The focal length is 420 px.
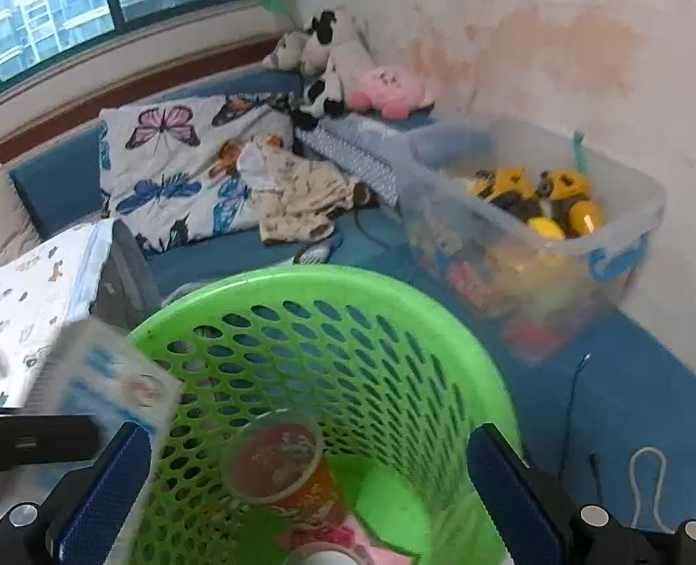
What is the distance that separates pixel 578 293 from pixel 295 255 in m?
0.59

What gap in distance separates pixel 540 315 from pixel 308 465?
1.293 ft

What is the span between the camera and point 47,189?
1.03 m

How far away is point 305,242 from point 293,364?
2.085ft

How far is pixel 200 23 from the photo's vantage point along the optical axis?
1.58 metres

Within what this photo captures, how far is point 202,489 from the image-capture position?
32.0 centimetres

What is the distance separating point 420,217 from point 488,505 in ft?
2.21

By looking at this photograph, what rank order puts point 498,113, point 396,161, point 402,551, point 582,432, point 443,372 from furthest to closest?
point 498,113, point 396,161, point 582,432, point 402,551, point 443,372

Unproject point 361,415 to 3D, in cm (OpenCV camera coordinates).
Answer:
(1.3, 11.7, 35.4)

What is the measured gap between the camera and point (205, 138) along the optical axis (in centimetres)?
108.7

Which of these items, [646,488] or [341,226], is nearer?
[646,488]

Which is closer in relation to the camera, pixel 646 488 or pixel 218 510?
pixel 218 510

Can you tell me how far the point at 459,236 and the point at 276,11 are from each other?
1.26m

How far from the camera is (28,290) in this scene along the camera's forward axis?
0.42 m

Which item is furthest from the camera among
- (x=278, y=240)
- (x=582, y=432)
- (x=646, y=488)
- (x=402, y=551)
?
(x=278, y=240)

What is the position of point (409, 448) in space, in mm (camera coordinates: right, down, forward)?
(53, 135, 322)

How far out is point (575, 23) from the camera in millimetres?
530

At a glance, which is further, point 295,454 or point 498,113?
point 498,113

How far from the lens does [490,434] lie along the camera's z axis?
10.2 centimetres

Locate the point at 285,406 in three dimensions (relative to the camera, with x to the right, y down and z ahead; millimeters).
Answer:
(-54, 110, 355)

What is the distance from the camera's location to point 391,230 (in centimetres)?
95.3

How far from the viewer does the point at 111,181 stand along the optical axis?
1040 mm

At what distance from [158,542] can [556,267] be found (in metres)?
0.52
